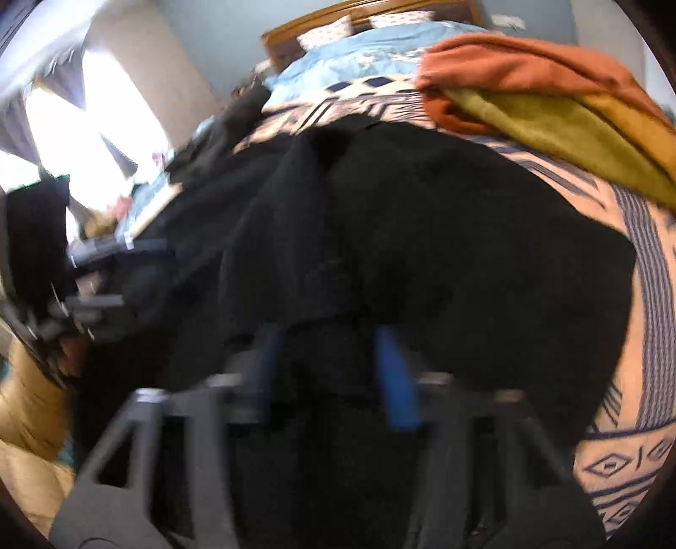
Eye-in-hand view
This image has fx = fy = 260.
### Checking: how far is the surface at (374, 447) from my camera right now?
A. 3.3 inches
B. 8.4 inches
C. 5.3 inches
A. 3.3 inches

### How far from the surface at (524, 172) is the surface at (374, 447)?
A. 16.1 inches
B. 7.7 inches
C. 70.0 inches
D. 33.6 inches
B. 7.7 inches

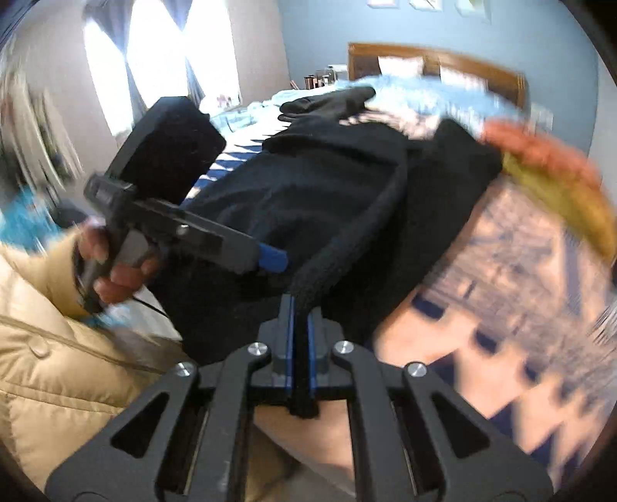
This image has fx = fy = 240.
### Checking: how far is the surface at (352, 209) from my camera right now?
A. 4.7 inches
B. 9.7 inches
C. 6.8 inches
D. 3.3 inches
B. 9.7 inches

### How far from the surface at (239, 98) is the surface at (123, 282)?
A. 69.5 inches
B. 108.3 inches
B. 108.3 inches

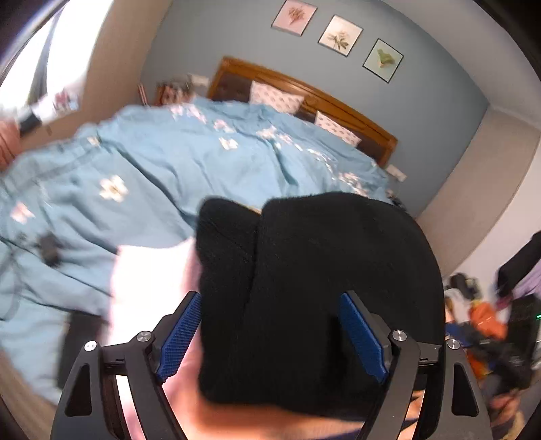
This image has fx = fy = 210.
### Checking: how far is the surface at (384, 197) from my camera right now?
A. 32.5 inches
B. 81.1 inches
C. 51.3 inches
C. 51.3 inches

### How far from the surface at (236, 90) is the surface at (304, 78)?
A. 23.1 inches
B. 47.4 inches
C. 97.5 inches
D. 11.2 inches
A. 23.1 inches

